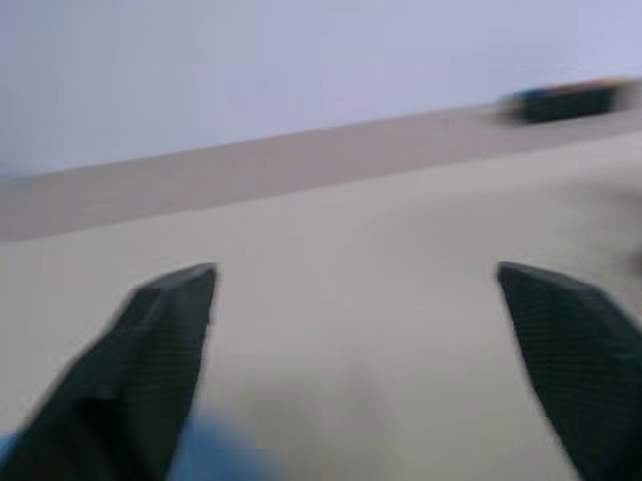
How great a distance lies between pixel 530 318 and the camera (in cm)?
8.6

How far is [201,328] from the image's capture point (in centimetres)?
8.8

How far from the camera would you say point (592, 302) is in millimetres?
69

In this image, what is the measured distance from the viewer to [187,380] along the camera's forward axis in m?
0.08

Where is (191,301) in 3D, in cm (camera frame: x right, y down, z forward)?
(-2.7, 1.2, 8.2)

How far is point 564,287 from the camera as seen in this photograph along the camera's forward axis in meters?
0.07

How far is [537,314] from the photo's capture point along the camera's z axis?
8.3 centimetres

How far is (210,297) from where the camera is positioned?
9.5 cm

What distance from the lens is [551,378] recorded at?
7.8 cm

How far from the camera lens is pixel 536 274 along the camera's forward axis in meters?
0.09
